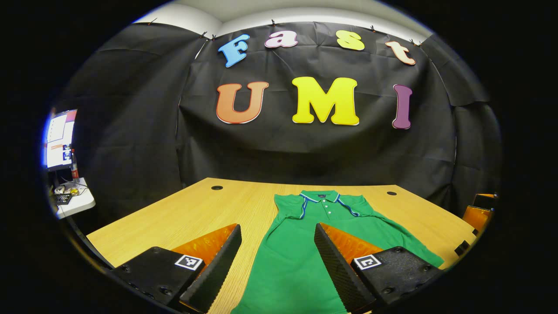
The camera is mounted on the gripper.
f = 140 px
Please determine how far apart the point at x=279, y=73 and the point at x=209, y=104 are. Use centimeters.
~46.8 cm
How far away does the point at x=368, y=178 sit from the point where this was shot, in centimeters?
Somewhere near 65.8 cm.
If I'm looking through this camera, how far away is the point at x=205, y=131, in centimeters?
75.1 cm from the camera.
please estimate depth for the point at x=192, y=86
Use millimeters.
I'd say 672 mm.
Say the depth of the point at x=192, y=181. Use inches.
Close to 31.1 in.
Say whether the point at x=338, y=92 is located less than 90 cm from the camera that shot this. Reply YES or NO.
YES
